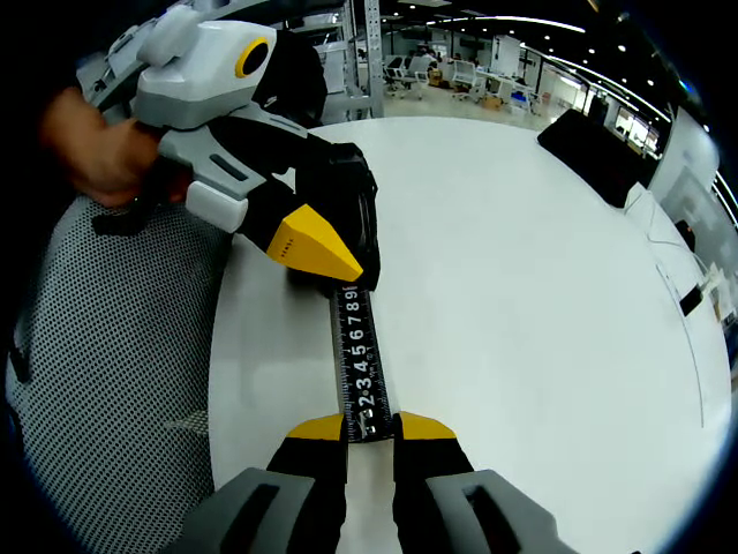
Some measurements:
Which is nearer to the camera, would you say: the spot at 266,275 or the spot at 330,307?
The spot at 330,307.
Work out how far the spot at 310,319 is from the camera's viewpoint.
Around 165 millimetres.
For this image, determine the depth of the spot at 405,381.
Around 138 millimetres.
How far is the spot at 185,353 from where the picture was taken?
Around 159 millimetres.
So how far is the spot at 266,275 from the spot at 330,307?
Around 69 millimetres.
